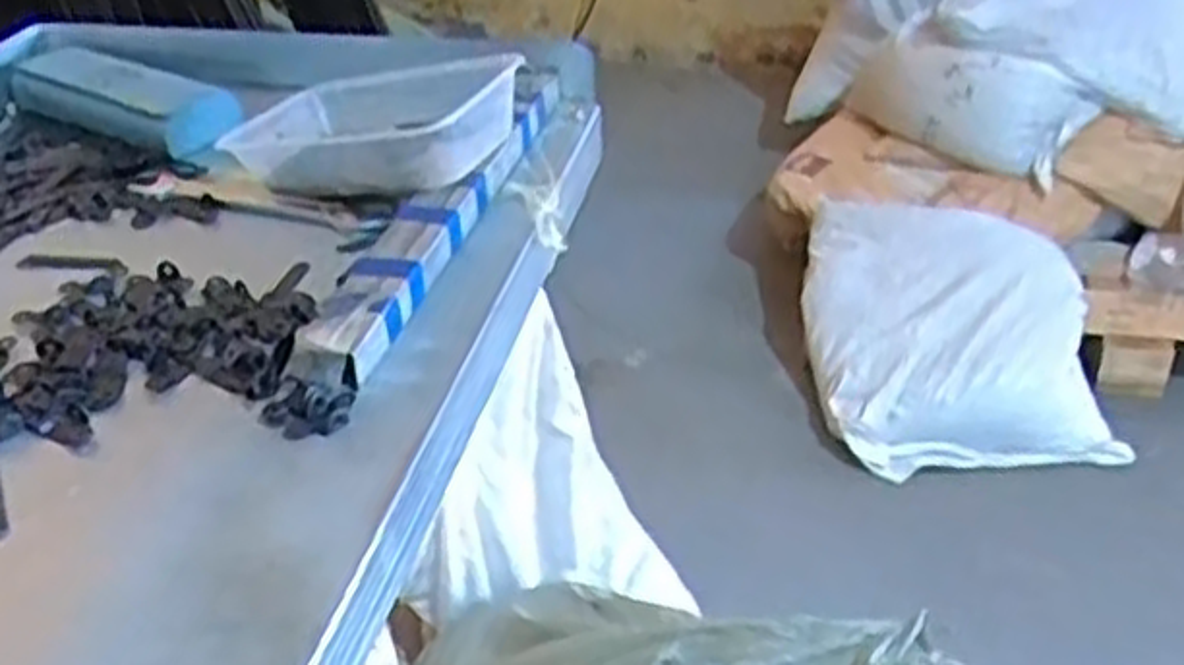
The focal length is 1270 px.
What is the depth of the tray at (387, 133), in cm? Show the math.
Opposite edges: (214, 146), (514, 99)
True size ≈ 17.3 cm
Apparent size = √((514 − 214)² + (146 − 99)²) = 304 px
Distance = focal length × true size ÷ apparent size = 1270 × 17.3 ÷ 304 = 72.3 cm
